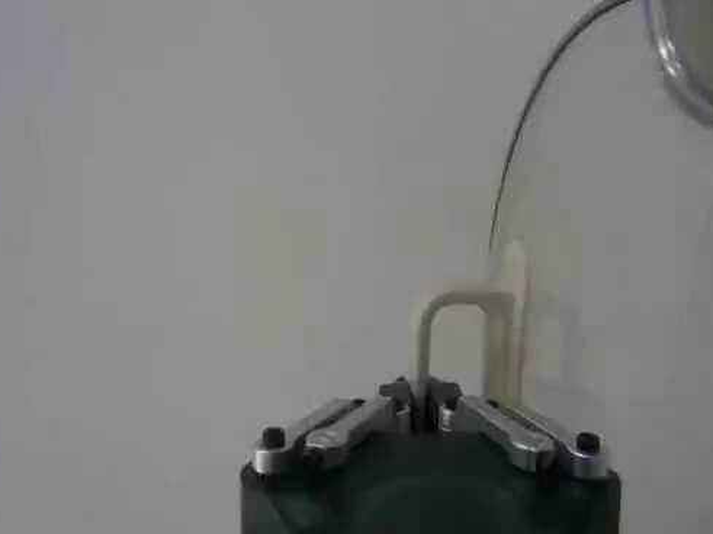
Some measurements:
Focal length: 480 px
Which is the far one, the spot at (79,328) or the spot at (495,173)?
The spot at (79,328).
